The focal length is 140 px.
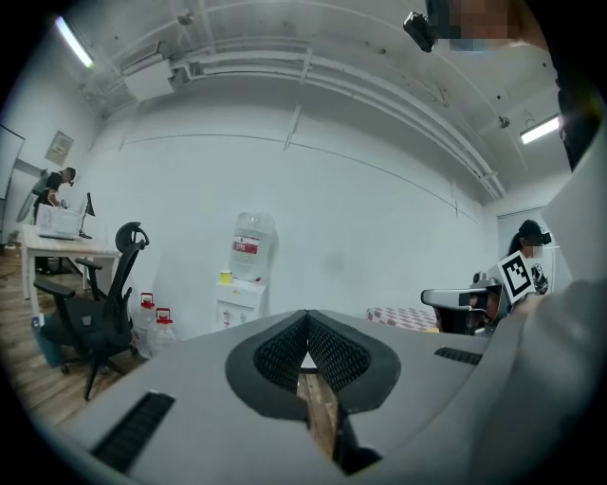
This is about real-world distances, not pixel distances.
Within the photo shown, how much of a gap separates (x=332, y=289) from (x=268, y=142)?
1.477 metres

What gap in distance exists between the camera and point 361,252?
1.223 m

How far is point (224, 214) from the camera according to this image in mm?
1087

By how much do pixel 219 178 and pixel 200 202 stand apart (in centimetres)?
26.8

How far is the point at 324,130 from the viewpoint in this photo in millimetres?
1293

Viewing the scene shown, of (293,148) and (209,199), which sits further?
(293,148)

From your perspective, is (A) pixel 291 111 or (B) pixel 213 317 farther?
(A) pixel 291 111

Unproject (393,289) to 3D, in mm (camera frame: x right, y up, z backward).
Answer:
(863, -467, -1242)

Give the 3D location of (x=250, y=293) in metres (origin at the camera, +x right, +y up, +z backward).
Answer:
(-0.323, -0.305, -0.795)

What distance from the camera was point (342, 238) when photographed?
1.209 metres

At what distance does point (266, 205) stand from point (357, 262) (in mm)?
917

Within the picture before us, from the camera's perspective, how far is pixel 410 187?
4.555 feet

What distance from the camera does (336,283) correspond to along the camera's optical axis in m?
1.167

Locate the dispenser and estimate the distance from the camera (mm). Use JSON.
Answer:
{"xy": [243, 294], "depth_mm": 787}

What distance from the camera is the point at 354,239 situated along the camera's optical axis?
4.012ft

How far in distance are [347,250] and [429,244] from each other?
3.565ft

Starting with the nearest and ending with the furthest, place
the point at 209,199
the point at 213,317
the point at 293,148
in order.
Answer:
the point at 213,317 → the point at 209,199 → the point at 293,148

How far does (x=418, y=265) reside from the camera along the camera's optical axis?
4.313 ft
